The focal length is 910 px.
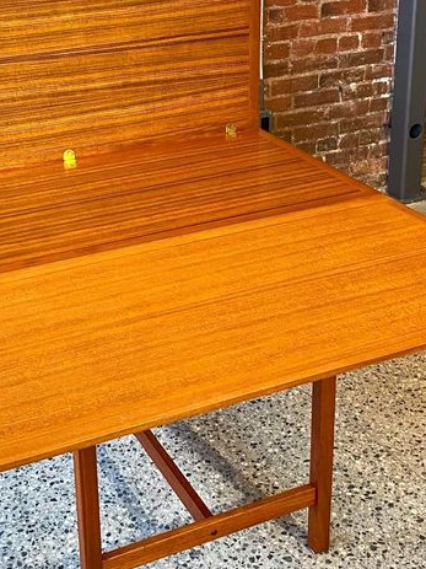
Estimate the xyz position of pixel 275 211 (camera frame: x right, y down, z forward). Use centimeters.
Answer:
(13, -15, 186)

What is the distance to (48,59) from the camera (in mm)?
2076

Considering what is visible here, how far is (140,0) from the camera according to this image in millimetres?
2143

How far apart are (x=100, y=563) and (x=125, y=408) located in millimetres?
585

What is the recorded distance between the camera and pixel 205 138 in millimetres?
2307

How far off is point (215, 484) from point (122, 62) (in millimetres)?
1026

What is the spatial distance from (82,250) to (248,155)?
641 mm

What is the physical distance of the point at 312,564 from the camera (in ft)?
6.47

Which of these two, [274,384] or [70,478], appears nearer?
[274,384]

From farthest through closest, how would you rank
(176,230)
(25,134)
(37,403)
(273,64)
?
(273,64) > (25,134) > (176,230) > (37,403)

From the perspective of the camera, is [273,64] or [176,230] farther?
[273,64]

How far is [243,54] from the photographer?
7.58 ft

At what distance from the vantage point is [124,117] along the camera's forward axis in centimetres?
220

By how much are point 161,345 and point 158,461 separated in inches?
28.6

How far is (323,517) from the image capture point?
196cm

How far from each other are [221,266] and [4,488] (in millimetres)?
894

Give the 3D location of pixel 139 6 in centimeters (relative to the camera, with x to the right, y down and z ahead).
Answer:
(-18, -67, 214)

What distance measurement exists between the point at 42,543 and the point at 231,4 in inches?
53.3

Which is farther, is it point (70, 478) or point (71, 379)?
point (70, 478)

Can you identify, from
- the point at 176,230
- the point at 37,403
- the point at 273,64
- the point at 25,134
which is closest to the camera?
the point at 37,403

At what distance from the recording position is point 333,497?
216cm

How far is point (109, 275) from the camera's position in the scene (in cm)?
160

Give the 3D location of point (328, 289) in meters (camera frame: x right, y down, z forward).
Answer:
(0.19, 0.01, 1.56)
